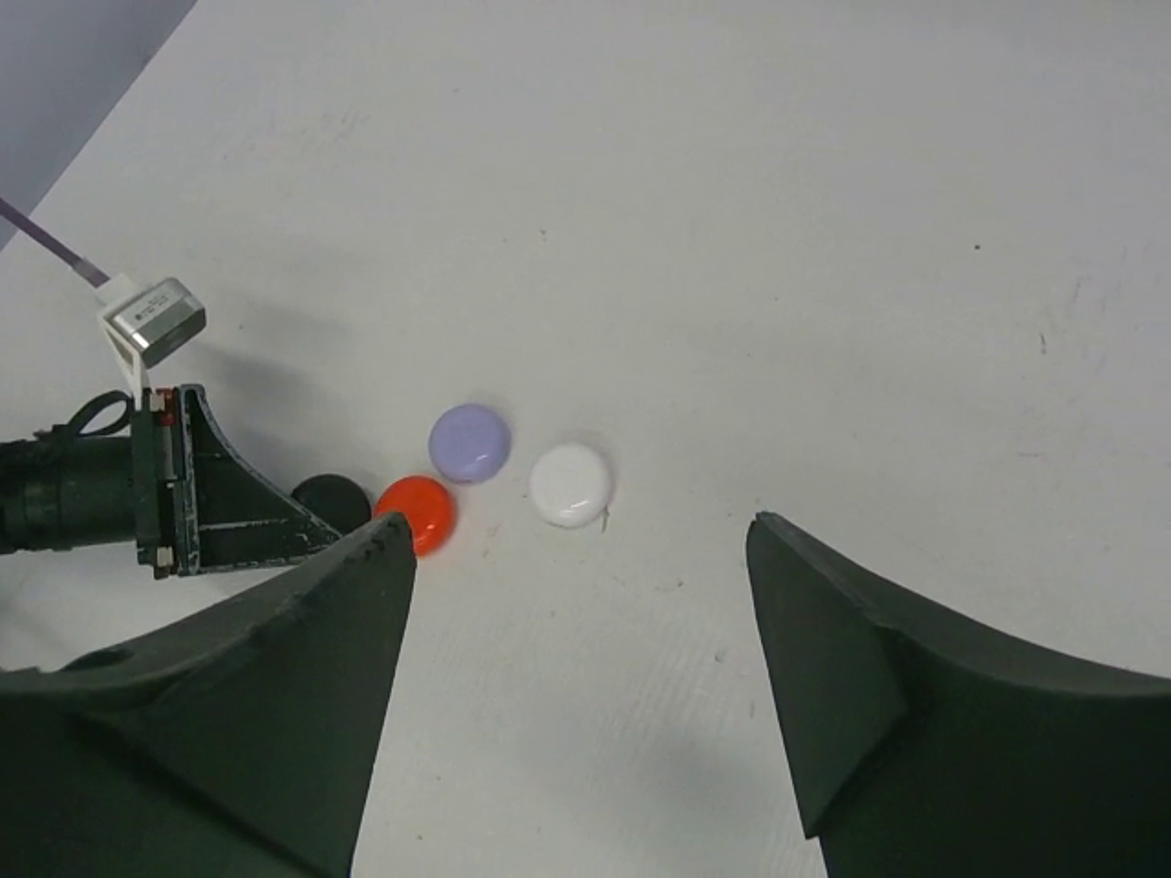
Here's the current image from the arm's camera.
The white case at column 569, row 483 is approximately 47 millimeters in width.
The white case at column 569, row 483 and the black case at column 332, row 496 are 145 millimeters apart.
